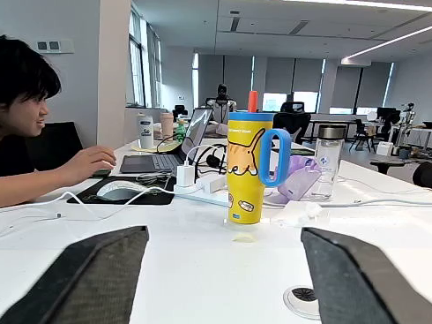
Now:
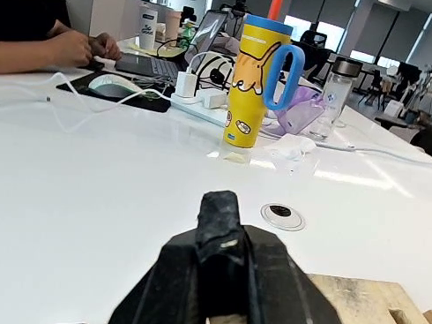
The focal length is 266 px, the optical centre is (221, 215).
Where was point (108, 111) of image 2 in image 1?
[116, 214]
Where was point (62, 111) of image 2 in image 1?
[72, 224]
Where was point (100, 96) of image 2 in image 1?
[108, 202]
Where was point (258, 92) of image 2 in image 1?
[254, 173]
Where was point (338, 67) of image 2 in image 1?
[324, 134]
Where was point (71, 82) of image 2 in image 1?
[79, 194]
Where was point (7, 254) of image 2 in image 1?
out of view
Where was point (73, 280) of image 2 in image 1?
out of view
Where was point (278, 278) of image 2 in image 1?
on the gripper
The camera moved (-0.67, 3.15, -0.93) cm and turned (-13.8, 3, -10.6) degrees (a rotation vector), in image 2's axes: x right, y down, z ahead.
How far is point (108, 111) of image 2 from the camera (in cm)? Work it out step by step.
Match in image 1: (116, 214)
Lens distortion: small
Without the rotation = (116, 214) rotated by (13.8, -3, 10.6) degrees = (103, 126)
Disparity in y = 126 − 111 = 15 px
Pixels from centre = 126 − 215 = -89 px
Depth = (focal length × move down − pixels from centre × move ahead) ÷ disparity = (266 × 3.15 − (-89) × (-0.93)) ÷ 15 = (837.9 − 82.77) ÷ 15 = 755.13 ÷ 15 = 50.3 cm
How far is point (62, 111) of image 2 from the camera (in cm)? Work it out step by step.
Match in image 1: (72, 224)
Lens distortion: small
Without the rotation = (72, 224) rotated by (13.8, -3, 10.6) degrees = (55, 127)
Disparity in y = 127 − 111 = 16 px
Pixels from centre = 127 − 215 = -88 px
Depth = (focal length × move down − pixels from centre × move ahead) ÷ disparity = (266 × 3.15 − (-88) × (-0.93)) ÷ 16 = (837.9 − 81.84) ÷ 16 = 756.06 ÷ 16 = 47.3 cm
